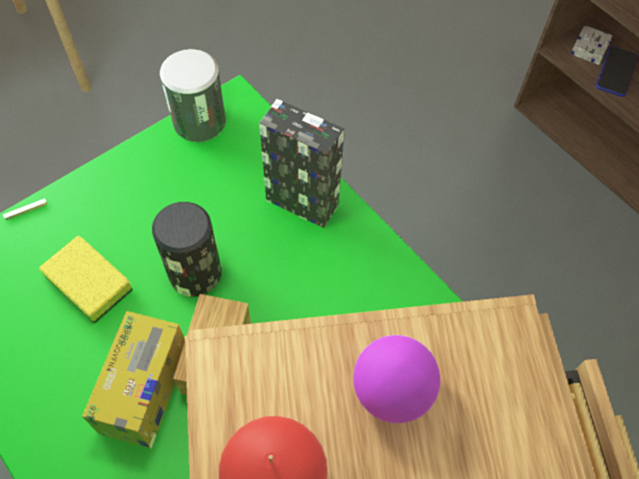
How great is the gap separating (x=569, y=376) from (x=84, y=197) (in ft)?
2.090

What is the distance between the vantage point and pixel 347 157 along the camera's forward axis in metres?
1.919

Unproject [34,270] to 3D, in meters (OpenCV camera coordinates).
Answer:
(-0.355, 0.039, 0.904)

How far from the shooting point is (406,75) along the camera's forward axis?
206.2cm

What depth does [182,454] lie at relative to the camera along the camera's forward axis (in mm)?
798

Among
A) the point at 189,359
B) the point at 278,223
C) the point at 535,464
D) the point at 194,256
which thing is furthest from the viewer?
the point at 278,223

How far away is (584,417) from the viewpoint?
0.607m

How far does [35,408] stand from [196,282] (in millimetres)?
227

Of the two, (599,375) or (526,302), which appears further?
(599,375)

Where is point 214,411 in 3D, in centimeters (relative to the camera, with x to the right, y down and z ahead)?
(-7.8, 12.7, 53.6)

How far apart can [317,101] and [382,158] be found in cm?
25.9

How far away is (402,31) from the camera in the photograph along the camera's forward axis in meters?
2.145

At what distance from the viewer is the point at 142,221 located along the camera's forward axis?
94.1 cm

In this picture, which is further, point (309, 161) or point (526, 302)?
point (309, 161)

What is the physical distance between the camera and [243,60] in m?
2.078

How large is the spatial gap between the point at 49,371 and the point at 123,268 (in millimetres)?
150

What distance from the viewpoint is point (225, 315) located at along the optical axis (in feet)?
2.692
